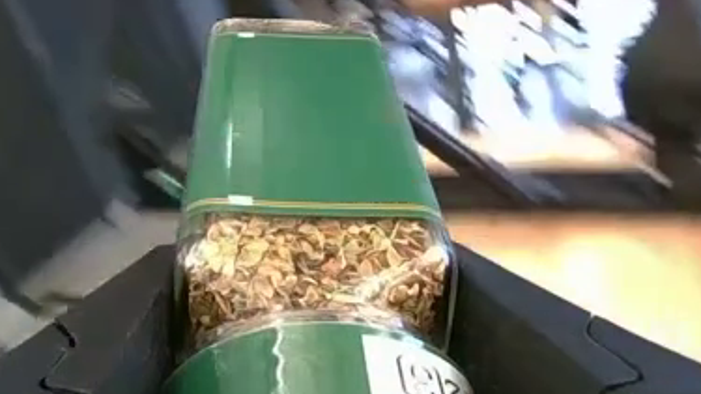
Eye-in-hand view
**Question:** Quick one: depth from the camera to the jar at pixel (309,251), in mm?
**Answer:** Maybe 86 mm.

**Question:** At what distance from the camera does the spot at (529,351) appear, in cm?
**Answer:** 7.6 cm.

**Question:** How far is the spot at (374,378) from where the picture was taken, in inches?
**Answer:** Approximately 2.8 in.

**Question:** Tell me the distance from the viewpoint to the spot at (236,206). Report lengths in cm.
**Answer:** Estimated at 9.0 cm.

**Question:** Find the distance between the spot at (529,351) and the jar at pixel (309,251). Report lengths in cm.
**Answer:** Best guess: 3.1 cm.

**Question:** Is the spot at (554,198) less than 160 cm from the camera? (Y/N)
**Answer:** Y

